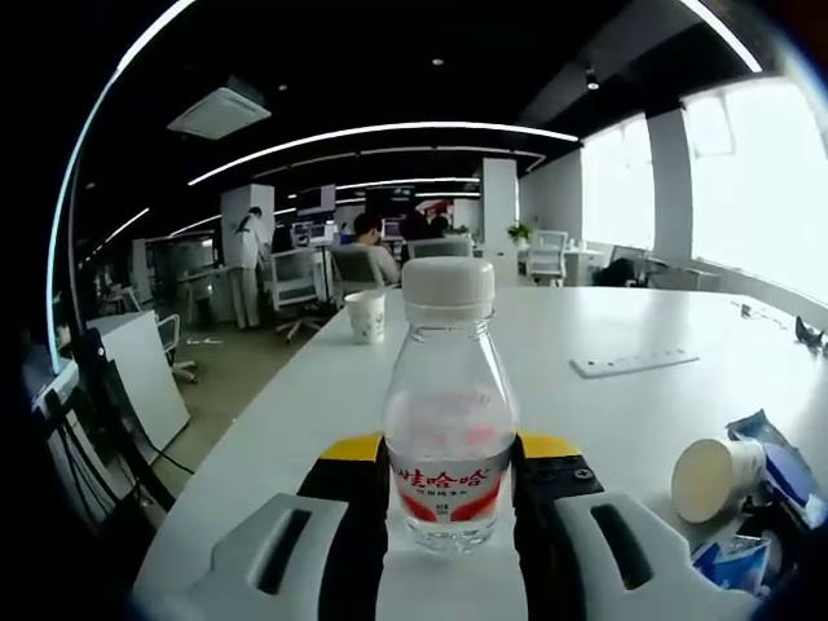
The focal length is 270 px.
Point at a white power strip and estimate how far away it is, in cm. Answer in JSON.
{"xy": [590, 368], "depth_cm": 35.7}
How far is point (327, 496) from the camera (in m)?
0.065
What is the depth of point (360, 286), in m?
1.976
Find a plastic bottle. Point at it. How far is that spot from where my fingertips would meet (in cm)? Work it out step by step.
Where the fingertips would meet: at (435, 424), depth ≈ 12.4 cm
Plastic bottle: at (449, 421), depth ≈ 9.0 cm
Forward = object depth - fingertip depth = 9.0 - 12.4 = -3.4 cm
Right of the fingertips ≈ 0.5 cm
Down from the fingertips ≈ -1.5 cm
Distance = √(forward² + right² + down²) = √((-3.4)² + 0.5² + (-1.5)²) = 3.7 cm
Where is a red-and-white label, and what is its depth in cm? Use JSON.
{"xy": [441, 492], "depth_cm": 9.1}
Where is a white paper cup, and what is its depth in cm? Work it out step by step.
Pixel: (366, 304)
Edge pixels: (349, 316), (383, 316)
Size in pixels = 383 - 349 = 34 px
Actual size ≈ 5.9 cm
Distance from the camera = focal length × actual size / size in pixels = 270 × 5.9 / 34 = 46.9 cm
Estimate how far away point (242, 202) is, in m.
3.340
